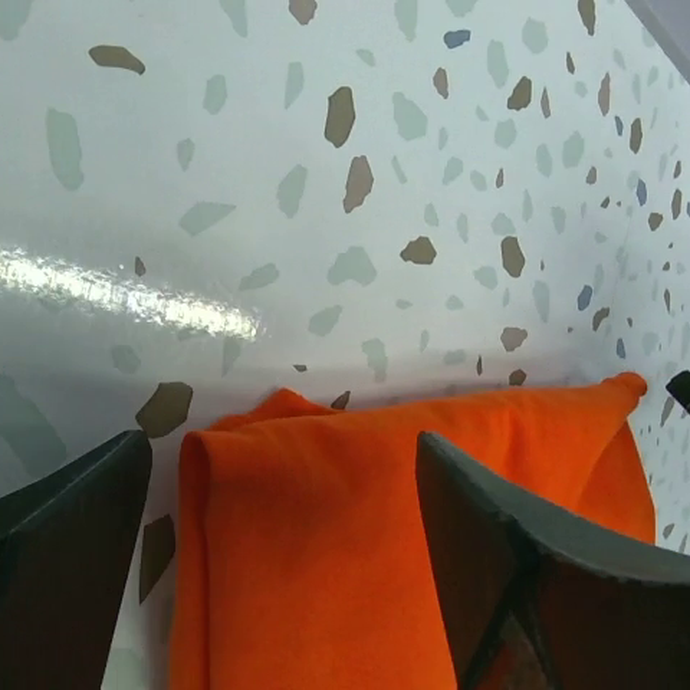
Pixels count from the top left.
Where does the orange cloth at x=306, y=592 sit laterally compared with the fingertips, in inches?
right 0.3

the depth at the orange cloth, in inches? Number only.
6.3

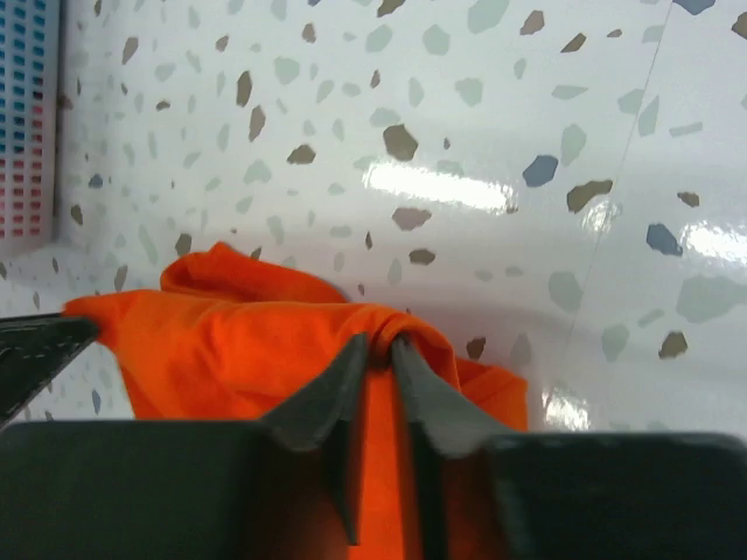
Where does the orange cloth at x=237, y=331 sit laterally compared with the fingertips, in inches?
left 2.4

the depth at the orange cloth, in inches? Number only.
7.6

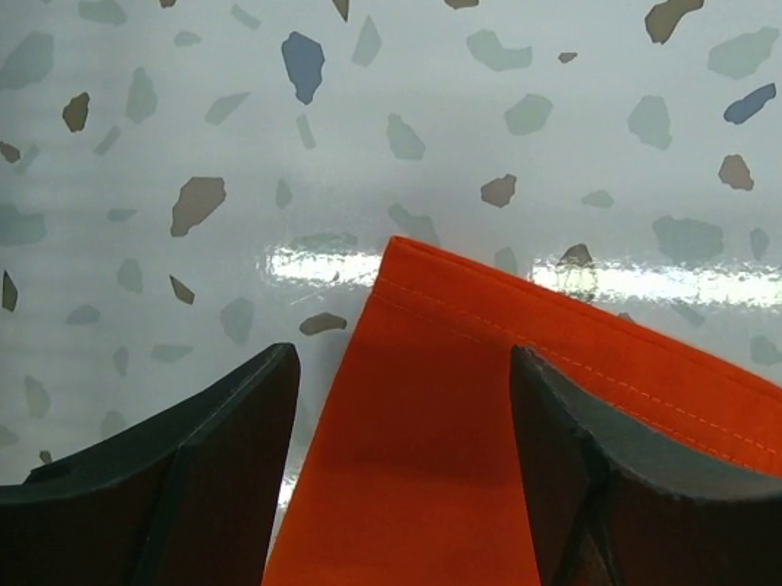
the depth at the orange cloth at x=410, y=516, in inches? Number only.
6.5

